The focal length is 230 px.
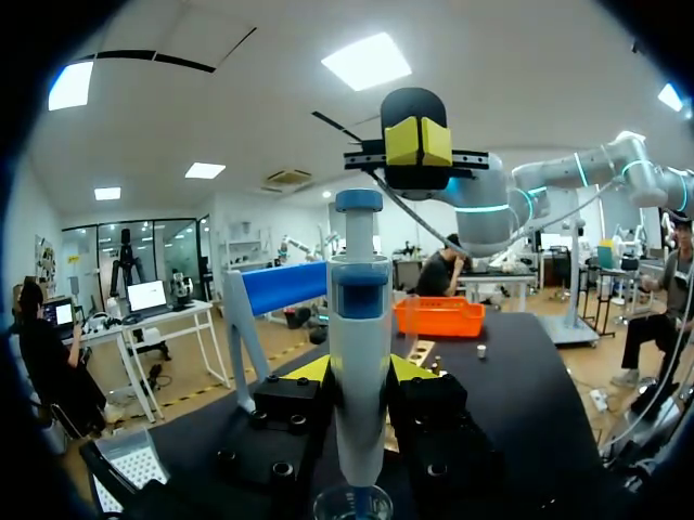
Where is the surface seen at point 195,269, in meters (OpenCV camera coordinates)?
(-4.125, -0.051, 4.804)

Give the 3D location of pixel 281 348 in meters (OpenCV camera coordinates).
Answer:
(-0.893, 0.899, 2.476)

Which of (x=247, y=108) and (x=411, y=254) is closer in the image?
(x=247, y=108)

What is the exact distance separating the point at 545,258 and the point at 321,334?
4.92 m

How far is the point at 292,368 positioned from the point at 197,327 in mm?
1376

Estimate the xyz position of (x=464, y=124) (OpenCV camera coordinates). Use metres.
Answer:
(1.419, -1.967, 2.374)

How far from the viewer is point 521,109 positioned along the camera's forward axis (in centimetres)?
172.8

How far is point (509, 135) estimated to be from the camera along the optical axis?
246.8cm

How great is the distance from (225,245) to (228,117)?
117.81 inches

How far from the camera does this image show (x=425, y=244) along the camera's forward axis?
5449 millimetres

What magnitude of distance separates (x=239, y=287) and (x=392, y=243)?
5.76m

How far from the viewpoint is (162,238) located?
13.057 feet

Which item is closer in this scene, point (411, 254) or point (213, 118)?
point (213, 118)

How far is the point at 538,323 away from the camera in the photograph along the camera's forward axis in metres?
0.60

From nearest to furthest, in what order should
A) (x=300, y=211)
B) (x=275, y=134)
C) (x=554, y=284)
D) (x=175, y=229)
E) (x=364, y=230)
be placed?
(x=364, y=230) → (x=275, y=134) → (x=554, y=284) → (x=175, y=229) → (x=300, y=211)

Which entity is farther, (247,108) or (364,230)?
(247,108)

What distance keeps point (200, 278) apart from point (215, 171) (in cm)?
311.9

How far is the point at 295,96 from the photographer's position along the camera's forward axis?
1.75 metres

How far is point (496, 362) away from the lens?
44.9 cm

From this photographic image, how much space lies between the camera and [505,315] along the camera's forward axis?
28.96 inches

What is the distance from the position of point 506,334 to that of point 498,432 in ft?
1.39

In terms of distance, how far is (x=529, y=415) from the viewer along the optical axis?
0.25 meters

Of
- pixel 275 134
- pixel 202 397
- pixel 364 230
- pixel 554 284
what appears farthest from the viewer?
pixel 554 284
